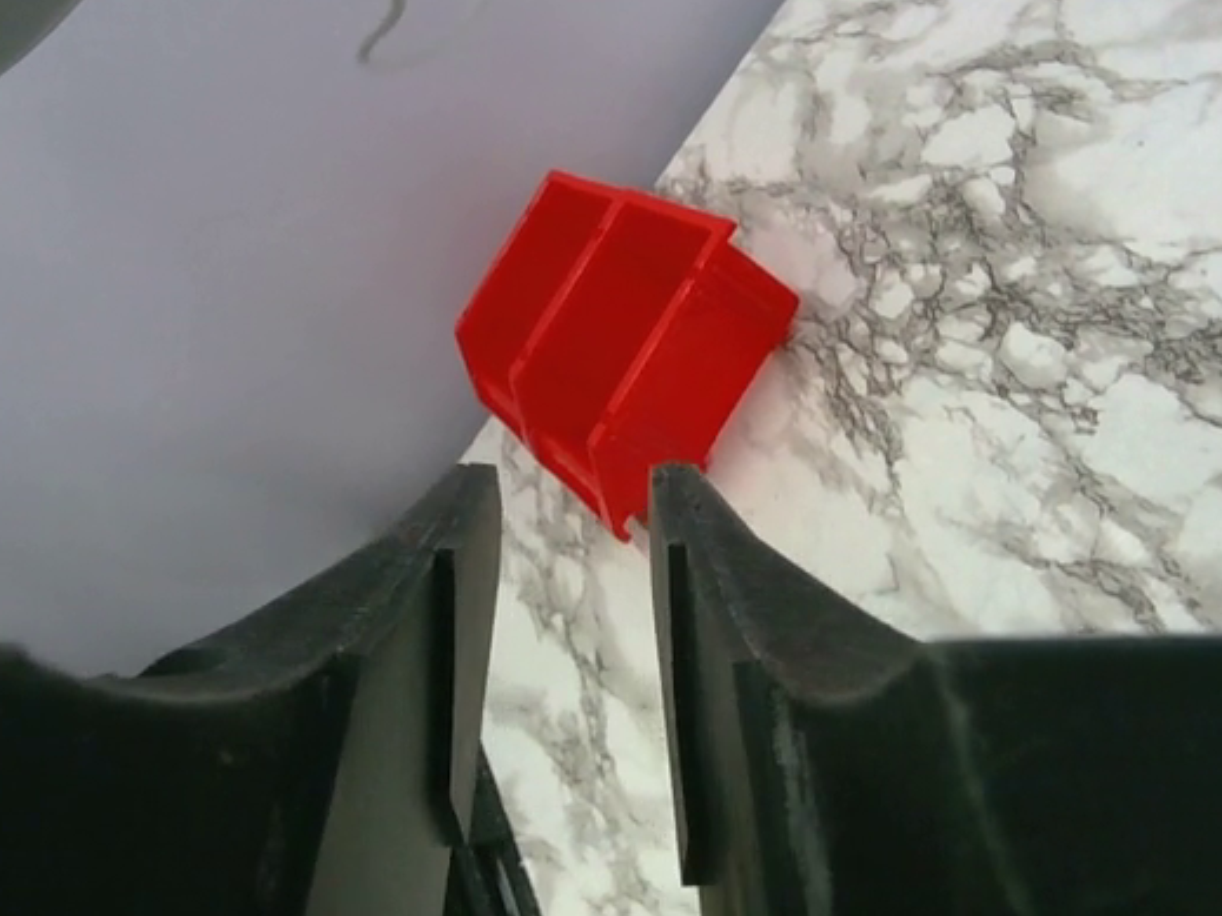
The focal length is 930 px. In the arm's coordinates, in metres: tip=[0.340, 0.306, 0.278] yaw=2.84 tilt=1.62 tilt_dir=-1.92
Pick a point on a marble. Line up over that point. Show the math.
Marble: at (1037, 135)
Going straight down, the gripper lands at: (1195, 839)
Offset right in the picture ≈ 0.063 m (measured in the arm's xy plane; from this camera angle, the point appears left of the landing spot)
Offset up in the picture ≈ 0.311 m
Picture right, in the arm's axes = (cos(yaw), sin(yaw)) = (cos(2.84), sin(2.84)) = (-0.955, 0.297)
Picture up, in the arm's axes = (-sin(yaw), cos(yaw)) = (-0.297, -0.955)
Move = offset right · picture right + offset up · picture up = 0.063 · (-0.955, 0.297) + 0.311 · (-0.297, -0.955) = (-0.153, -0.278) m
Target = tip + move = (0.340, 0.306) + (-0.153, -0.278) = (0.187, 0.028) m
Length of the move = √((-0.153)² + (-0.278)²) = 0.317 m
Lined up to begin with (within 0.02 m)? 0.317 ≥ 0.02, so no
